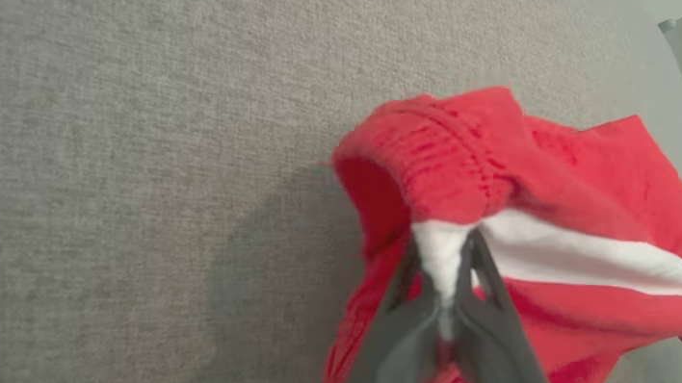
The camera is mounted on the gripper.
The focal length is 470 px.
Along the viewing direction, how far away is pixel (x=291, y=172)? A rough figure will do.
About 16 cm
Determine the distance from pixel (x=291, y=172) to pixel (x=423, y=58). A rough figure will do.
About 9 cm
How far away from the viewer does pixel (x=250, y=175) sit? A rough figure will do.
About 15 cm
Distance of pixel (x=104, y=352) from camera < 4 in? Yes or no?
No
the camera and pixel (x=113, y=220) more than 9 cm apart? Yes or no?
Yes
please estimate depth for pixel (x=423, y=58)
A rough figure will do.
About 21 cm
